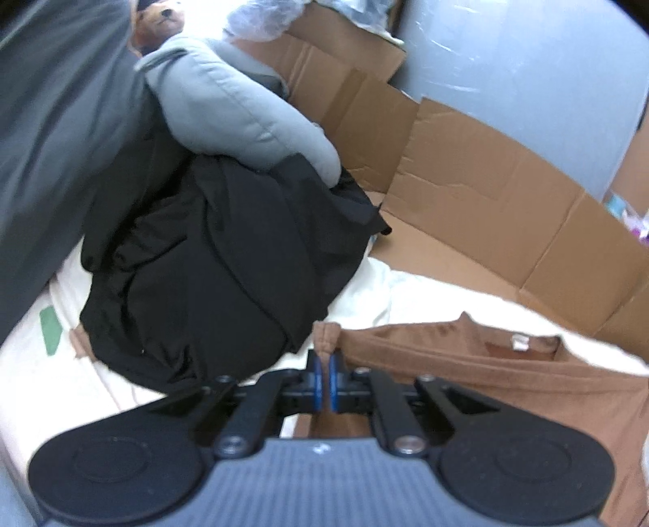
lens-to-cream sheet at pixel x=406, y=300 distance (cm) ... 35
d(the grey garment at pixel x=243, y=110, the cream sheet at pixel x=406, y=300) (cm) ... 27
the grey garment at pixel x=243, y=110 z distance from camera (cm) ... 23
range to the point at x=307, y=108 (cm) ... 45
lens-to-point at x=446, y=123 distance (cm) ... 41
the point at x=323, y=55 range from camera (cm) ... 38
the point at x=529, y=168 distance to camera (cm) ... 39
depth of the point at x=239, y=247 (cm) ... 24
